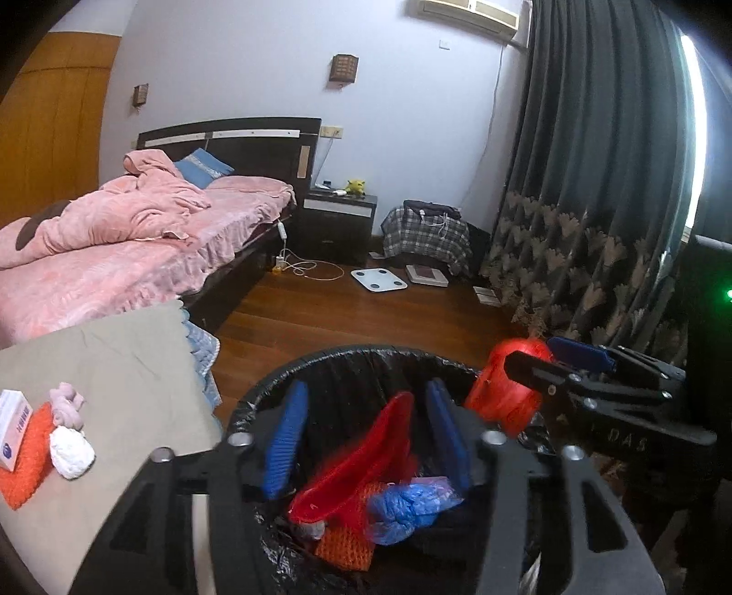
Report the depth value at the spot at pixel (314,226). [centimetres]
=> It's roughly 181.8 cm from the lens.
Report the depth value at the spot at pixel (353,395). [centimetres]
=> It's roughly 35.6 cm from the lens.
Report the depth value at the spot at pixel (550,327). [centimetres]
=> It's roughly 115.8 cm from the lens.
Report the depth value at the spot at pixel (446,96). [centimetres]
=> It's roughly 162.6 cm from the lens.
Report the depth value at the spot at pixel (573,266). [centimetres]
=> It's roughly 99.7 cm from the lens.
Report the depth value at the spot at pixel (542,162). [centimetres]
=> It's roughly 128.0 cm from the lens.
